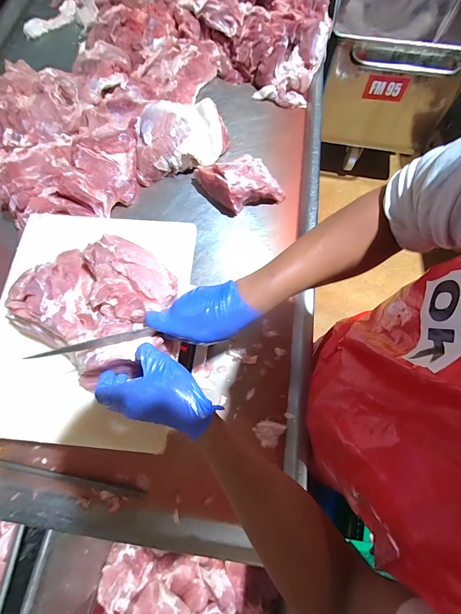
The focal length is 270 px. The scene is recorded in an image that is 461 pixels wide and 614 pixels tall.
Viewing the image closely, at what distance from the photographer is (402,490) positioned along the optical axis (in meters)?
0.204

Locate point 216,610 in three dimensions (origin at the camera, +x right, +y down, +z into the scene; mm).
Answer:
(-45, 1004, 904)

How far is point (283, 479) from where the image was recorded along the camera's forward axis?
31.7 cm

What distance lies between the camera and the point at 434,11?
5.722 feet

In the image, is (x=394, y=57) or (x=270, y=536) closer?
(x=270, y=536)

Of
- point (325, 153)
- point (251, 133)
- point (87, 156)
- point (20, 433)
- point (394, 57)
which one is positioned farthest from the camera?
point (325, 153)

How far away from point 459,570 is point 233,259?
0.600m

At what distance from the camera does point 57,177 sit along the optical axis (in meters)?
0.651

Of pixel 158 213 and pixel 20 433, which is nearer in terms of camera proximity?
pixel 20 433

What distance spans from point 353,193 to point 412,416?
1938mm

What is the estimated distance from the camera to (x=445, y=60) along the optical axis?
1.183 meters

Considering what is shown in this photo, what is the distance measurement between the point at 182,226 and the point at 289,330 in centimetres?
31.4

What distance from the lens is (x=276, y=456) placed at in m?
0.533

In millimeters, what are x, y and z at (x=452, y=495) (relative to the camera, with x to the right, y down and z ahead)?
(142, 121, 175)

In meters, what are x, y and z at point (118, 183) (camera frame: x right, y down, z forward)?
(-0.287, -0.317, 0.704)

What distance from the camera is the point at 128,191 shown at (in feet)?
2.346

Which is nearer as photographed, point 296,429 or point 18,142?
point 296,429

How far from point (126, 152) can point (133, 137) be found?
0.136 ft

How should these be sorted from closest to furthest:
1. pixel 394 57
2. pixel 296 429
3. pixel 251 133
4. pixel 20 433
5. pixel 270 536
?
pixel 270 536 → pixel 20 433 → pixel 296 429 → pixel 251 133 → pixel 394 57

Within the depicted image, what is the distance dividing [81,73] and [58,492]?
104.9 centimetres

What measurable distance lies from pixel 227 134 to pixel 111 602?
153.8cm

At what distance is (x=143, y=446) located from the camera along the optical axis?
38.2cm

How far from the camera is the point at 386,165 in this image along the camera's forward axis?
69.18 inches
